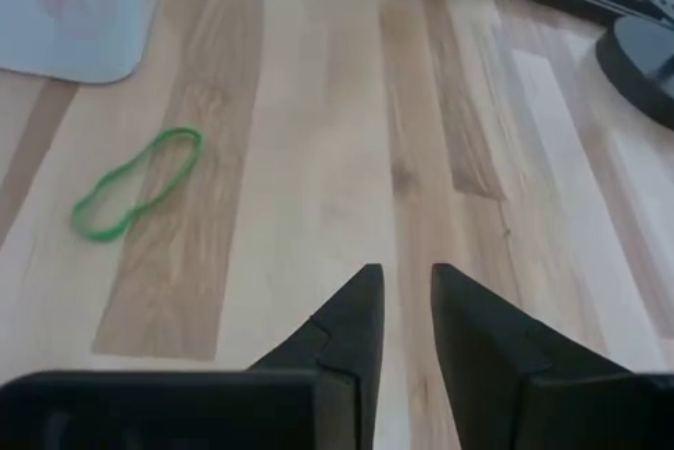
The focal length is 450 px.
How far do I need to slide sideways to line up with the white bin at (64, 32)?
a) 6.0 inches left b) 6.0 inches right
a)

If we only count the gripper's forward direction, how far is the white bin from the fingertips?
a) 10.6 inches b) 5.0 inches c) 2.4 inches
b)

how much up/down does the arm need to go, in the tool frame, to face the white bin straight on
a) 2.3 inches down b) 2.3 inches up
b)

